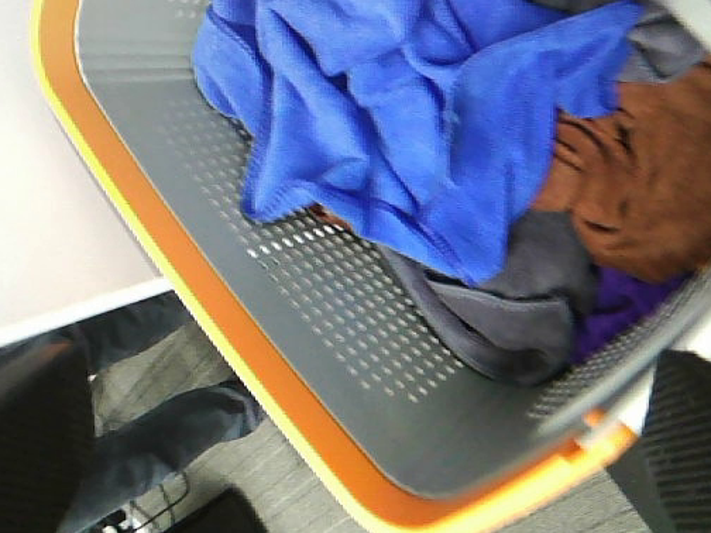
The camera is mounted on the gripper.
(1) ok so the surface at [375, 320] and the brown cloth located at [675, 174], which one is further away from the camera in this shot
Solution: The surface at [375, 320].
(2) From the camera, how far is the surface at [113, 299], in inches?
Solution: ~17.5 inches.
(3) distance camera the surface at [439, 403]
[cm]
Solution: ~40.2 centimeters.
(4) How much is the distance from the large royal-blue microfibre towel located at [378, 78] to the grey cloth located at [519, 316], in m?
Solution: ~0.161 meters.
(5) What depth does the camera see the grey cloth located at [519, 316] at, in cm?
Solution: ~39.4 centimeters.
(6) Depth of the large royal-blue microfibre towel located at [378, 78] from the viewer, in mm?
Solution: ~407 millimeters.
